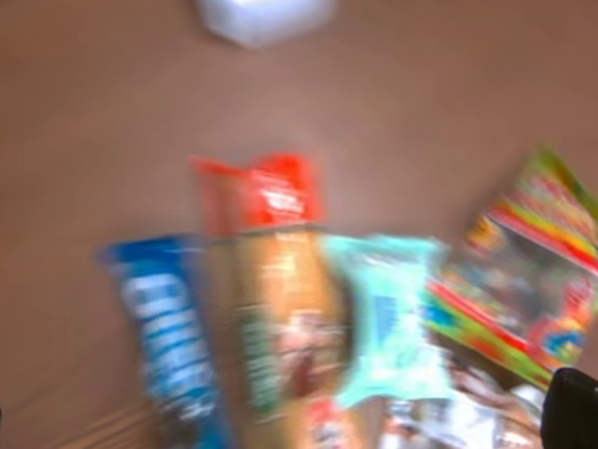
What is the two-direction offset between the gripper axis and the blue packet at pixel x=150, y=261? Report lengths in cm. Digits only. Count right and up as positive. [-8, -13]
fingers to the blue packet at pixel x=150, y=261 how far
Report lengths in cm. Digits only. 30
